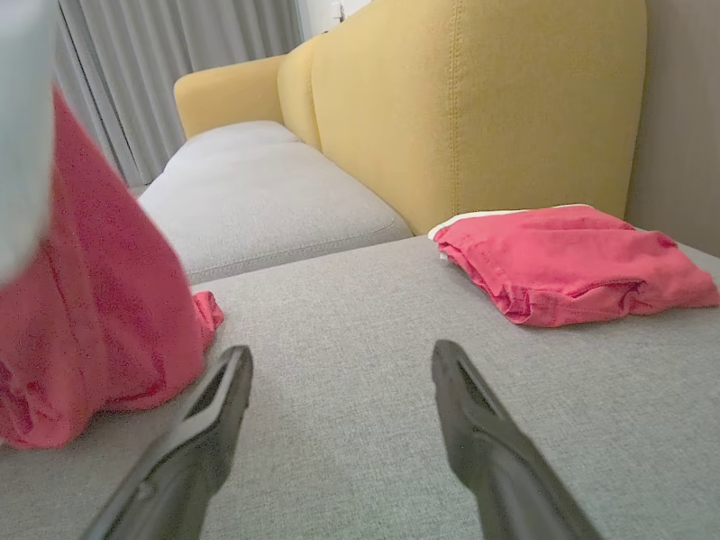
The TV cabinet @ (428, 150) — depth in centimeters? This photo doesn't show any TV cabinet.
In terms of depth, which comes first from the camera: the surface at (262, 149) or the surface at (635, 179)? the surface at (635, 179)
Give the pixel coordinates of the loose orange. There isn't a loose orange in this view.
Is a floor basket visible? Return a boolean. false
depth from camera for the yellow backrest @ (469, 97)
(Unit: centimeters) approx. 59.9cm
